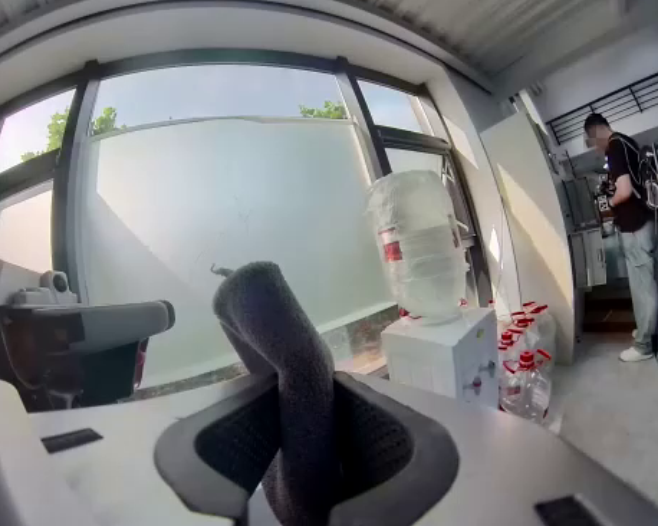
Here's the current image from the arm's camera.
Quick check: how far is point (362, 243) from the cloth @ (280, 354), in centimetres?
About 122.0 cm.
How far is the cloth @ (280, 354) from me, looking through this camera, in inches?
About 3.4 in.
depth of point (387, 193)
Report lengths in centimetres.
About 63.6 cm.
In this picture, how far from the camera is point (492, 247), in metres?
About 1.587 m.
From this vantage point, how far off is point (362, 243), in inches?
About 50.3 in.
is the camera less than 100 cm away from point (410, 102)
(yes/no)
No.
